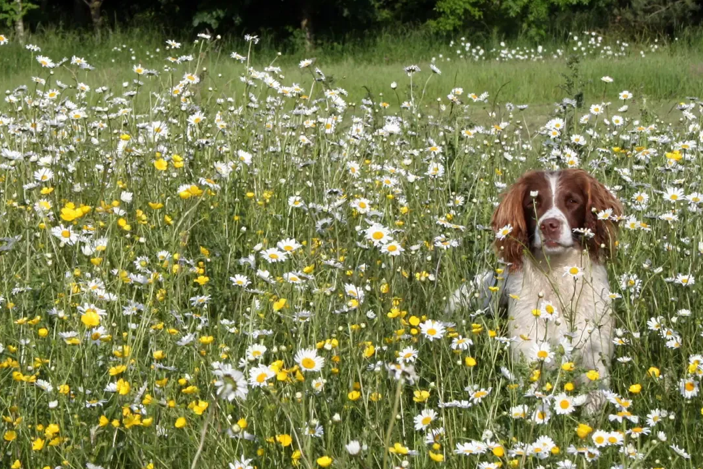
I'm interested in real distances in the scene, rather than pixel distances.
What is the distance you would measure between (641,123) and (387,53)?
14947mm

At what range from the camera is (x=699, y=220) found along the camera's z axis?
178 inches

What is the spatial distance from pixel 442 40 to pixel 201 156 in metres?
19.5

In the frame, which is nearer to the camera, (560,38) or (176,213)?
(176,213)

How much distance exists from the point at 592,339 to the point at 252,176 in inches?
66.6

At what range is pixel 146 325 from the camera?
311cm

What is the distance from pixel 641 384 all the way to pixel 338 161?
2.13 meters

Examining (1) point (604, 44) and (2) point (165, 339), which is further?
(1) point (604, 44)

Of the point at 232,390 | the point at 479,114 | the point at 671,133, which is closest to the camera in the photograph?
the point at 232,390

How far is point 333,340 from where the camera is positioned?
302 centimetres

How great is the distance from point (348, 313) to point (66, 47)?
18297 millimetres

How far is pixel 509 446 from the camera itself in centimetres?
267

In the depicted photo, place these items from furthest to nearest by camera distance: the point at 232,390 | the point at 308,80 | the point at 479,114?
the point at 308,80 > the point at 479,114 > the point at 232,390

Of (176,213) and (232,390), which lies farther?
(176,213)

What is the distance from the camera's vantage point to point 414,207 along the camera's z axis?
16.1 ft

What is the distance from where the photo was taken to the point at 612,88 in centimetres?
1277

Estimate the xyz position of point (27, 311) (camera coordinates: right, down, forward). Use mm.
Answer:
(-952, 227, 3458)

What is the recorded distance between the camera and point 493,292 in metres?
4.42

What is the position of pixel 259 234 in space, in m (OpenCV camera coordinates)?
(-0.35, 0.00, 4.55)

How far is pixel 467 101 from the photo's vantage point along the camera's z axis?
9606 mm

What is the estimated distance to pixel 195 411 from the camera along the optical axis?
2.57 m

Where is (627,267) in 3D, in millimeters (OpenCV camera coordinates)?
(961, 116, 4220)

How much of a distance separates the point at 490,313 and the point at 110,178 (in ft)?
5.64
